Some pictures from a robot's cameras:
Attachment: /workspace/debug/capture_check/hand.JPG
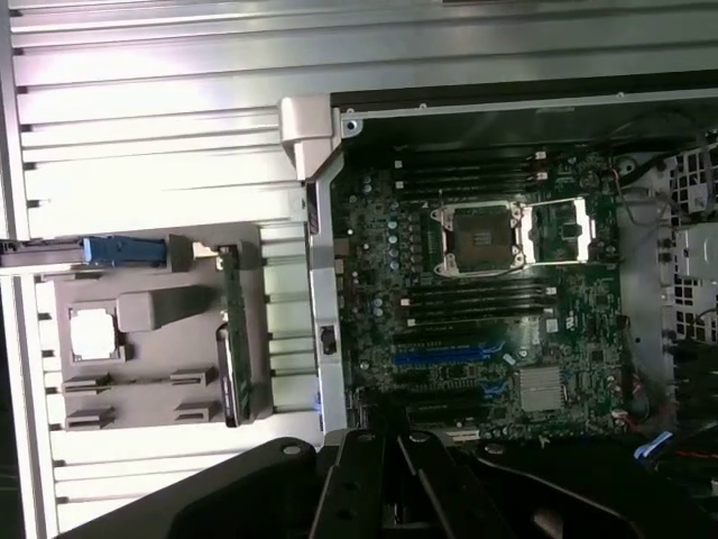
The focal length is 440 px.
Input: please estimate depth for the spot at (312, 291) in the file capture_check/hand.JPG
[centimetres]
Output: Looks like 30 centimeters.
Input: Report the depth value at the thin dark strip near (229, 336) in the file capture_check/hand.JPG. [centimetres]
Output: Estimated at 39 centimeters.
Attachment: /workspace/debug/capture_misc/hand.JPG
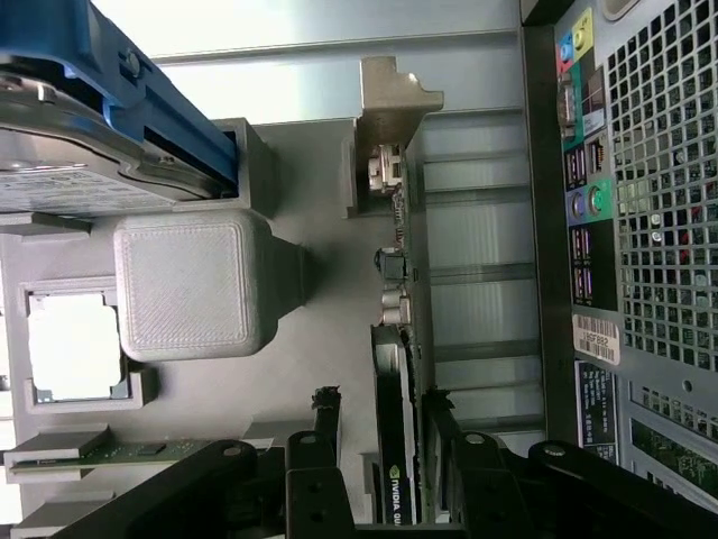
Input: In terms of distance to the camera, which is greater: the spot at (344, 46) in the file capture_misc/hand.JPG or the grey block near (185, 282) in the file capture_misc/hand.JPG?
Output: The spot at (344, 46) in the file capture_misc/hand.JPG sits farther back.
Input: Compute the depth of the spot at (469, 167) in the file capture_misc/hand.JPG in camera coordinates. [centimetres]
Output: That's 23 centimeters.
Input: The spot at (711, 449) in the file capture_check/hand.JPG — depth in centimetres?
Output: Depth: 40 centimeters.
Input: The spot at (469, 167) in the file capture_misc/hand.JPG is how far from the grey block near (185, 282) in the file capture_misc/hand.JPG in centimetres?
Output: Around 18 centimeters.
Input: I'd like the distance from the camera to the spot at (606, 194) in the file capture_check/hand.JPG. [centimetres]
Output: It's about 45 centimeters away.
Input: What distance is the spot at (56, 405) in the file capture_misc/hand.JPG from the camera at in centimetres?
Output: Its depth is about 21 centimeters.
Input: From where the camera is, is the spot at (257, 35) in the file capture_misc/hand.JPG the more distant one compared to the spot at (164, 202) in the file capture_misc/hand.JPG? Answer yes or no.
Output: yes
